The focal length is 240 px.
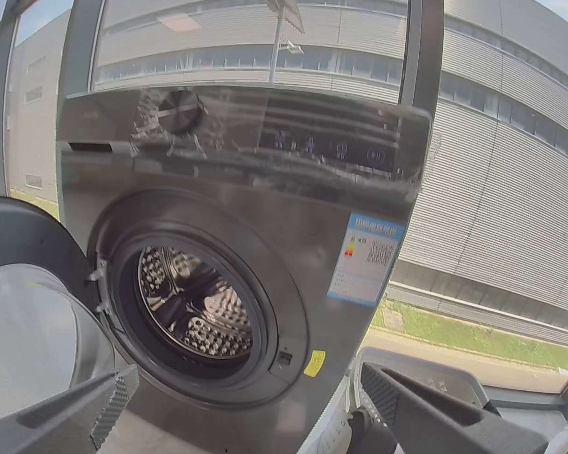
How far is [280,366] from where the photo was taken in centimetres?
37.5

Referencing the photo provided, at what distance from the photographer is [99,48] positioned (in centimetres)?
91.4

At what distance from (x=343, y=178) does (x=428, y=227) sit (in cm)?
66.1

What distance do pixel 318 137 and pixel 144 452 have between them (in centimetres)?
86.0

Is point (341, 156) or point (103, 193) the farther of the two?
point (103, 193)

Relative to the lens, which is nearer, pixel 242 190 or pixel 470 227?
pixel 242 190

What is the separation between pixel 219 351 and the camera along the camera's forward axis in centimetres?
51.2

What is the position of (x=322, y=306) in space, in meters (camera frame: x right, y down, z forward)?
(0.055, 0.110, 0.329)

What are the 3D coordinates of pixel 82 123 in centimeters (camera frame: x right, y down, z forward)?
(-34.1, -19.0, 31.8)

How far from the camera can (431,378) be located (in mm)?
580

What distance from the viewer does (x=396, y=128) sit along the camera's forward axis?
0.26 m

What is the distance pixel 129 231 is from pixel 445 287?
1.00 m

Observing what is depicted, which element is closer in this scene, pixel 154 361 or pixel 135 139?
pixel 135 139

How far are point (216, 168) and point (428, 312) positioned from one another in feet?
3.13

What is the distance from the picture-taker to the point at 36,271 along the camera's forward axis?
0.760ft

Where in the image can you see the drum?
(195, 305)

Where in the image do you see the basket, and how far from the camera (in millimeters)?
(331, 448), 468 millimeters

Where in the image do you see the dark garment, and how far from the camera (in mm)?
[367,448], 350 mm

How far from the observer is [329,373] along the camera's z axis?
0.36 metres

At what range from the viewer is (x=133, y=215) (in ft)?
1.15
